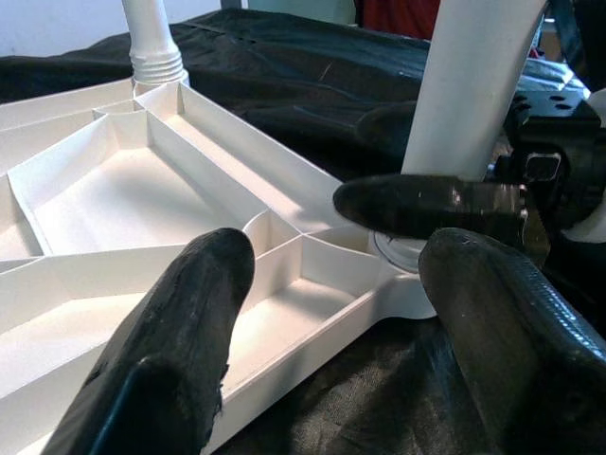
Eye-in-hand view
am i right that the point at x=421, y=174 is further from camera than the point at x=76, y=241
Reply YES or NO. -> NO
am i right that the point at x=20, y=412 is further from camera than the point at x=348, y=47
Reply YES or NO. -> NO
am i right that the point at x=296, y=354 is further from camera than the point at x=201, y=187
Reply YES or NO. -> NO
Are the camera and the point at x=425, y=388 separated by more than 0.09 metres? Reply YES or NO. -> YES
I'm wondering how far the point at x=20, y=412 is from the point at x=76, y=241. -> I'd say 0.105 metres.
